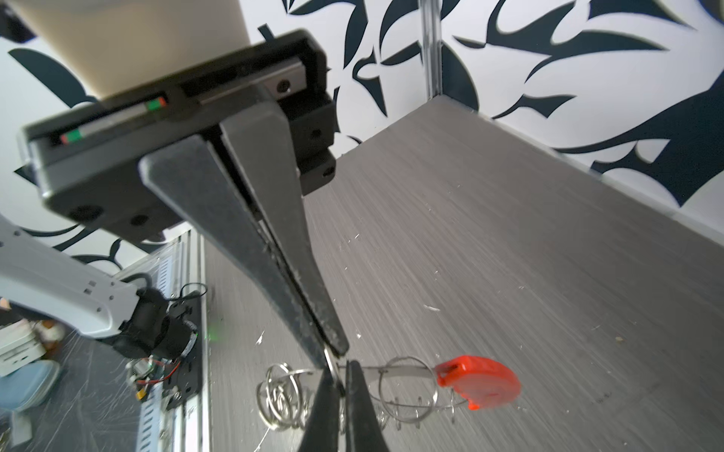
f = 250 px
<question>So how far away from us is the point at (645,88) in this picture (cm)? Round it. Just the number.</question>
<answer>34</answer>
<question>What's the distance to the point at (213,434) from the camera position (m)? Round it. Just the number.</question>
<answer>0.38</answer>
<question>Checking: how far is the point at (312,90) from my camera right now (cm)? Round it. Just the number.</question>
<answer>11</answer>
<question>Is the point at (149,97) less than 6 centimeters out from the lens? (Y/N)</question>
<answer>N</answer>
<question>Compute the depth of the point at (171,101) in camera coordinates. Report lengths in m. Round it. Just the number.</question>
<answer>0.08</answer>
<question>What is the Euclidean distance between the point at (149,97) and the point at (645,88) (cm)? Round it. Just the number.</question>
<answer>55</answer>
